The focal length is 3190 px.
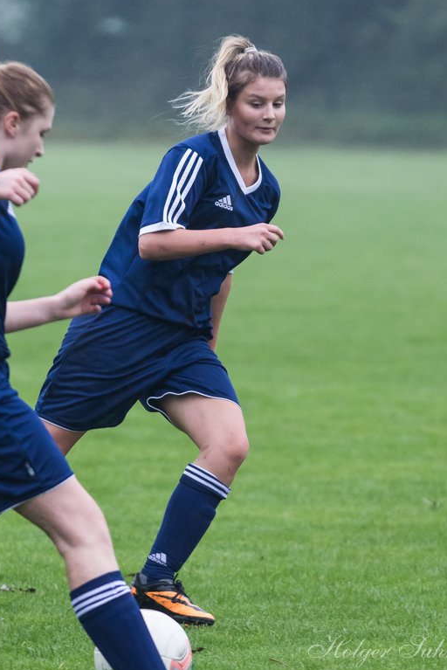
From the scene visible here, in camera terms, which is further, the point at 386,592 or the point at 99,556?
the point at 386,592

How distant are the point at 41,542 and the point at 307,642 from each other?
3.68m

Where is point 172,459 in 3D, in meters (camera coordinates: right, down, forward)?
(-0.29, 0.70, 18.07)

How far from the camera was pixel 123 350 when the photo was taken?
11.4 m

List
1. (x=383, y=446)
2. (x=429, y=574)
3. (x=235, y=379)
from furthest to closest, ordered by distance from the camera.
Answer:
(x=235, y=379), (x=383, y=446), (x=429, y=574)

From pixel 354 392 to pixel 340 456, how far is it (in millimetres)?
4522

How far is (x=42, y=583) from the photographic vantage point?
12.2 metres

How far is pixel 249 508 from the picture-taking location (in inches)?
606

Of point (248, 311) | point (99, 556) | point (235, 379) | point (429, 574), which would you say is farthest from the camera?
point (248, 311)

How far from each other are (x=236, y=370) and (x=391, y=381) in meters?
1.43

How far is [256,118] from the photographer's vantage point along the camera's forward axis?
10963 millimetres

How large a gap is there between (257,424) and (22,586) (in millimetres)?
8044

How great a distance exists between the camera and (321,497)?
15834mm

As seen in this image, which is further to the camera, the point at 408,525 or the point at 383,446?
the point at 383,446

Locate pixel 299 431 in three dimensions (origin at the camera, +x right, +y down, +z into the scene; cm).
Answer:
(47, 59, 1952)

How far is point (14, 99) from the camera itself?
8.40 metres

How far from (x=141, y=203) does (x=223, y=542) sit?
2.79 metres

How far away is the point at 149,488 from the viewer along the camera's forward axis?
16.3 metres

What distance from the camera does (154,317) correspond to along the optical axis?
11.5m

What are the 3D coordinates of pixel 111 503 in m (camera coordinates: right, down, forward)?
(-0.55, 0.82, 15.51)

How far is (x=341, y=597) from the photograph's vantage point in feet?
38.5

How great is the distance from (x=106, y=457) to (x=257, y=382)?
209 inches

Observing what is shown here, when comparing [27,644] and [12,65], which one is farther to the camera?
[27,644]
